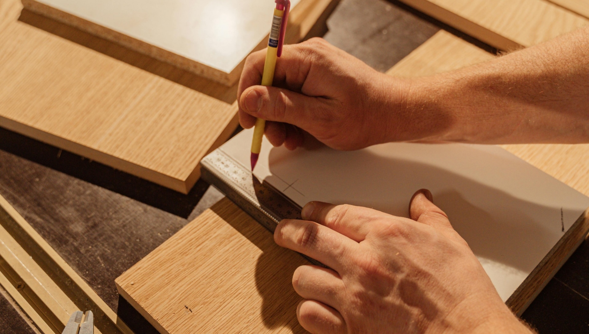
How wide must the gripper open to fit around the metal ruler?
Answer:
26 millimeters or so.
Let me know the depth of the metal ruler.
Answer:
The camera is 413 millimeters from the metal ruler.
